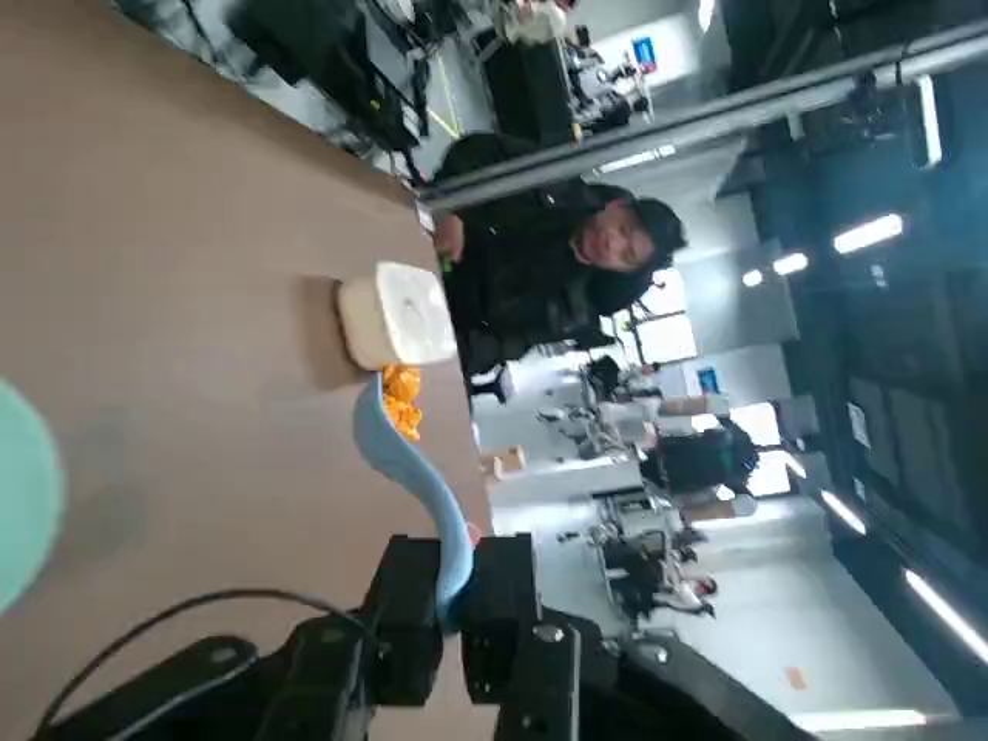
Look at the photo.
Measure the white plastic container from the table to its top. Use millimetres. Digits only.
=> 72
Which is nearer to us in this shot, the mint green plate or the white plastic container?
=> mint green plate
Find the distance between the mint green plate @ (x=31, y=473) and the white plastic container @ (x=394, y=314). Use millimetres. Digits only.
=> 404
